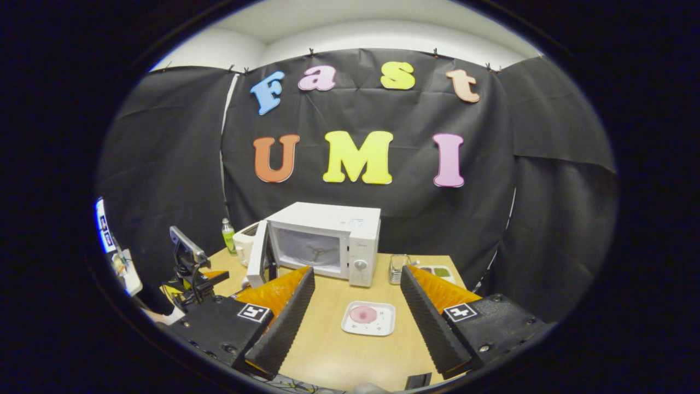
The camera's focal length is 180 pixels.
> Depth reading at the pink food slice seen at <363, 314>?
Approx. 0.437 m
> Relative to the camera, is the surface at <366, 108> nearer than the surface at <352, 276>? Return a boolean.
False
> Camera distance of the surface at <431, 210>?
Approx. 0.838 m
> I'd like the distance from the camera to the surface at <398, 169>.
Approx. 0.845 m
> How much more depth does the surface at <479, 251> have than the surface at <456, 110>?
Approx. 0.112 m
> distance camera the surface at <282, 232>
Approx. 0.707 m
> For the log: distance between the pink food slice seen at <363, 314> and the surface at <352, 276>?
Approx. 0.163 m
